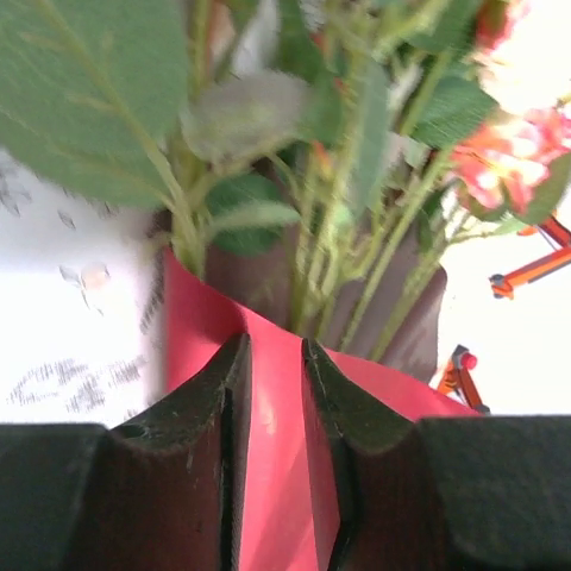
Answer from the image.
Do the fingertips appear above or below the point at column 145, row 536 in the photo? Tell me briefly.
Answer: The fingertips appear above the point at column 145, row 536 in the photo.
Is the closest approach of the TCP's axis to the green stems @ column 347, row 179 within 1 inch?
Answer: nope
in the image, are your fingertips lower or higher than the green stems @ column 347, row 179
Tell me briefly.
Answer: The fingertips are lower in the image.
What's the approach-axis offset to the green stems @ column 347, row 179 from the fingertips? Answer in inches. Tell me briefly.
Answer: 1.6 inches or so.
